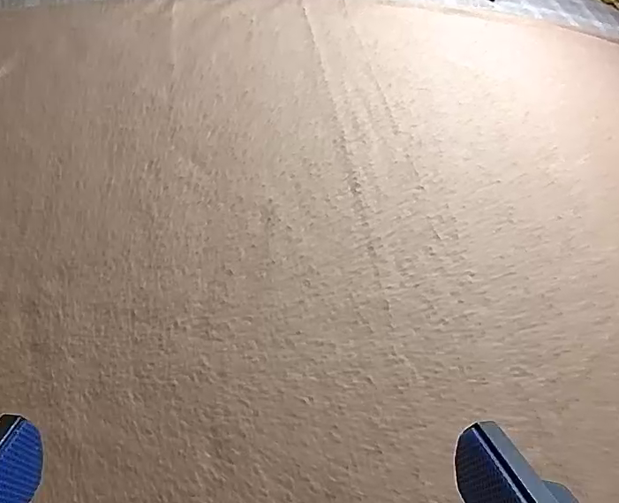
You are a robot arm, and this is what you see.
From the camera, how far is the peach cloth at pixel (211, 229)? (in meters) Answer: 0.260 meters or so.
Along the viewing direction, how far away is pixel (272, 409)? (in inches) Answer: Close to 8.7 inches.
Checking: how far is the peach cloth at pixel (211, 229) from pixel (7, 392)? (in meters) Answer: Just about 0.122 meters.
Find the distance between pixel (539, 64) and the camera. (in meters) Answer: Somewhere near 0.396 meters.
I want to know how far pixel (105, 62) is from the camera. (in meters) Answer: 0.309 meters, roughly.
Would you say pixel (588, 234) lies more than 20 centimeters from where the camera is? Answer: yes
